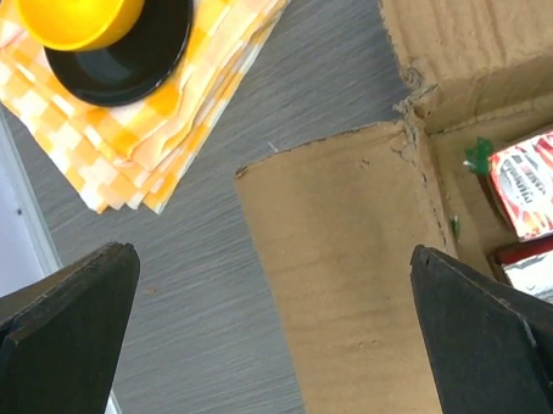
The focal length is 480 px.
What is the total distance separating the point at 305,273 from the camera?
210 mm

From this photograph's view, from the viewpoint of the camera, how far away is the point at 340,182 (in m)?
0.192

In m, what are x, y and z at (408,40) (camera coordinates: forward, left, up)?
(0.173, -0.049, 0.061)

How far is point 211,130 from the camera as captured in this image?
399 mm

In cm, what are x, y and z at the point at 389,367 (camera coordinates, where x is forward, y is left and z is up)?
(19.9, -4.7, -6.7)

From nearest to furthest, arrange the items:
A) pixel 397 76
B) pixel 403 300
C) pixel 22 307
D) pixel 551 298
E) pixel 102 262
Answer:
pixel 22 307, pixel 102 262, pixel 403 300, pixel 551 298, pixel 397 76

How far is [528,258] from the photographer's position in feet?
0.908

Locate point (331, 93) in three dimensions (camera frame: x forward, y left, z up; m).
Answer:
(0.363, -0.042, 0.087)

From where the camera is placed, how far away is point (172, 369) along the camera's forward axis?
42.7cm

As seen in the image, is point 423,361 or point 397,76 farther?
point 397,76

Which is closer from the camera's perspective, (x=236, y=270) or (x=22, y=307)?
(x=22, y=307)

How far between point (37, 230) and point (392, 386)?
1.309 feet

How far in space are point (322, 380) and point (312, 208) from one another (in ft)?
0.261

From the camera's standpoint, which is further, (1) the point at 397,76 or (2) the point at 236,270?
(2) the point at 236,270

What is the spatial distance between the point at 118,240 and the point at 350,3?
0.283 meters

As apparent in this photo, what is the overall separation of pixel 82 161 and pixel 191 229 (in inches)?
4.68

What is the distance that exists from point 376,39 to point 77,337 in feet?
1.016

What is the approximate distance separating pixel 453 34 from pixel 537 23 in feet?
0.091

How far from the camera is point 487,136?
1.036 ft

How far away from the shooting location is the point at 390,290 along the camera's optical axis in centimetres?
19.2

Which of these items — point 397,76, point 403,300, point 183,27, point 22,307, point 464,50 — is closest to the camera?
point 22,307

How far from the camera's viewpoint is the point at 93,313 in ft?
0.384

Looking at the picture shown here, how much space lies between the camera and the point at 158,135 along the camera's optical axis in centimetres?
39.1
